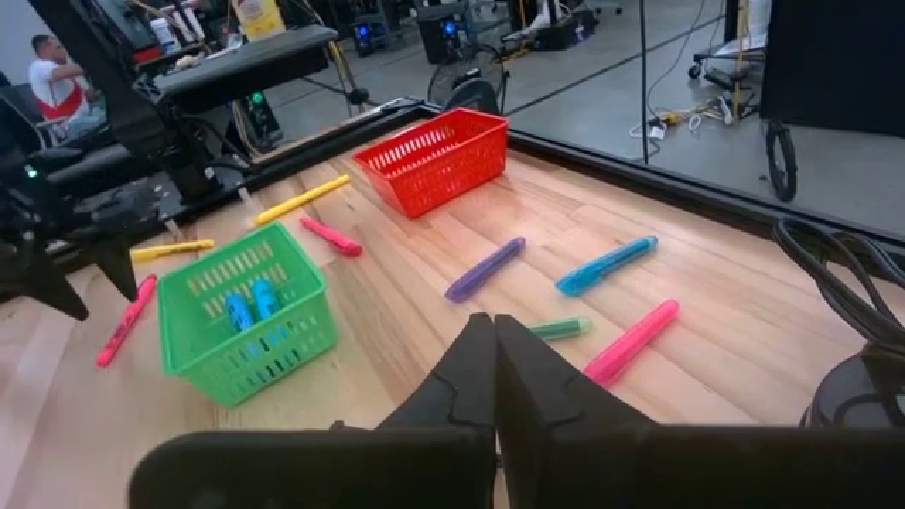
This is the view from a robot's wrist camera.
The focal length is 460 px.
**What's the along-axis gap between the gripper tips and the pink marker at pixel (604,369), in cm? Just the number.**
12.5

**Looking at this photo, what's the depth of the red marker at pixel (108,355), in cm? Just the number.**
41.4

**fingertips—the purple marker at pixel (463,289) distance, in cm? Just the number.**
24.7

**State whether the red marker at pixel (108,355) appears left or right of the gripper.**
left

